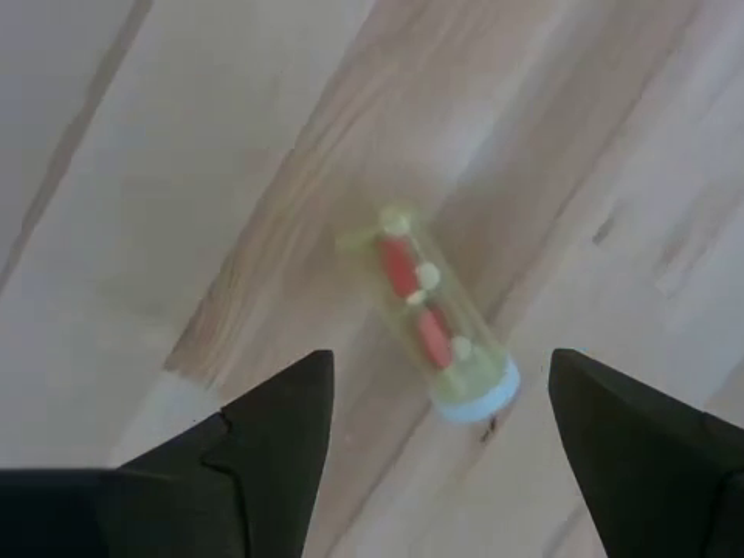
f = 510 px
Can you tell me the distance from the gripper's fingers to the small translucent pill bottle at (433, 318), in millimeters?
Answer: approx 48 mm
